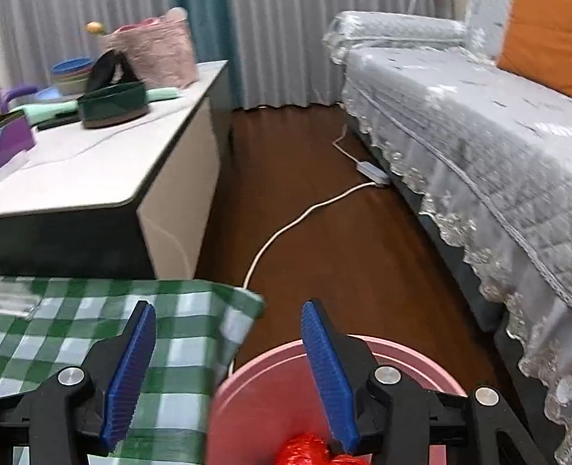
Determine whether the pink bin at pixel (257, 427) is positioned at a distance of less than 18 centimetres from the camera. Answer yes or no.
no

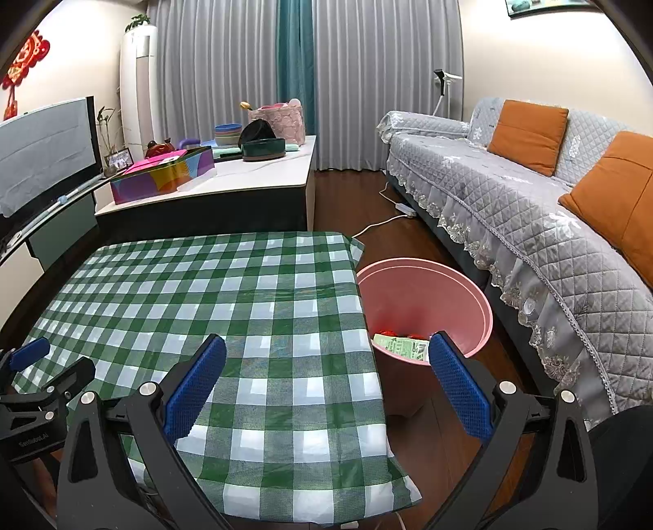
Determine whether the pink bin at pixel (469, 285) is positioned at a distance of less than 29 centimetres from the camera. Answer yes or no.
no

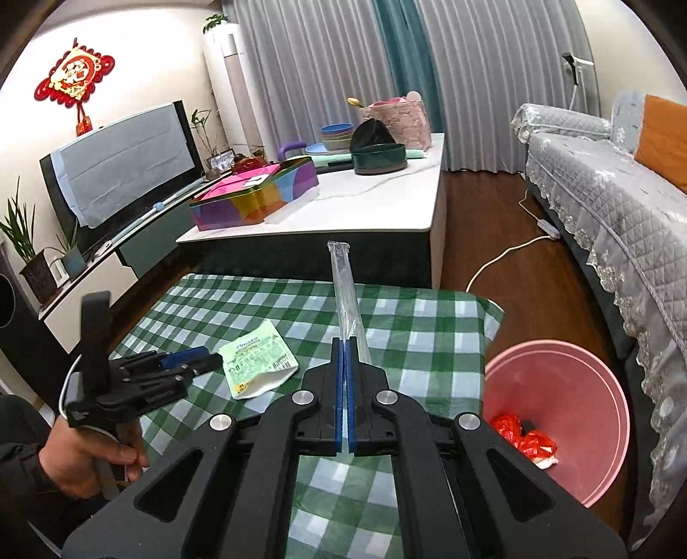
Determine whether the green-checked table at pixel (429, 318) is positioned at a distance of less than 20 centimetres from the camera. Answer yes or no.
no

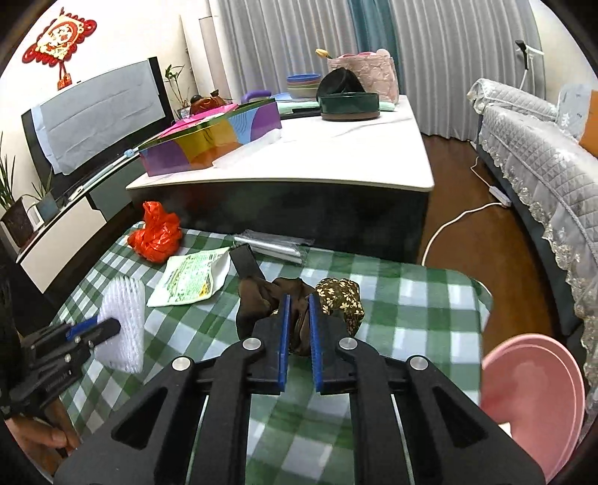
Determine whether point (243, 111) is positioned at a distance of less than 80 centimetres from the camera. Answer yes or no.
yes

